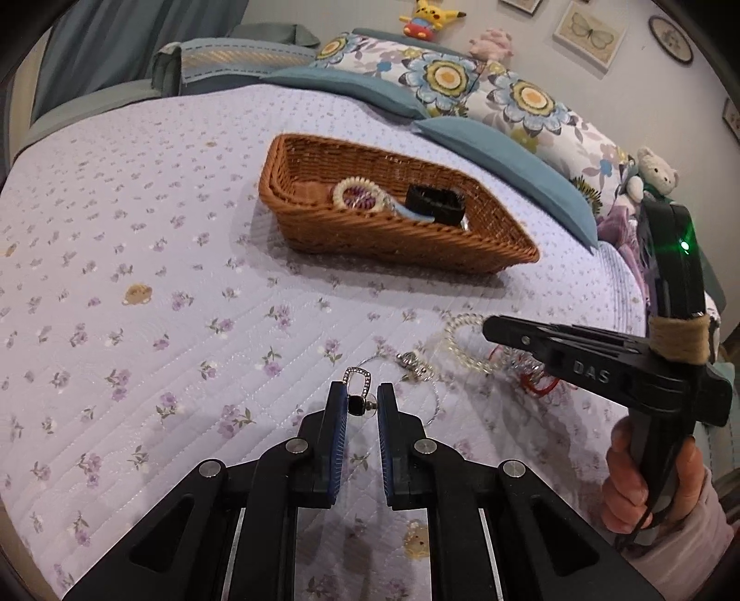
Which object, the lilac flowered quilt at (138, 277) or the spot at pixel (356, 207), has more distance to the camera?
spot at pixel (356, 207)
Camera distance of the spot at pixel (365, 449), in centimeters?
14.2
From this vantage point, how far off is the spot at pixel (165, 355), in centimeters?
13.4
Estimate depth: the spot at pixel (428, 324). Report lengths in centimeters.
22.9
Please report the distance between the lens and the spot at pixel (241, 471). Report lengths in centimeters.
6.8
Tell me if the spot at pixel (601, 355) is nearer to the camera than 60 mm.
No.
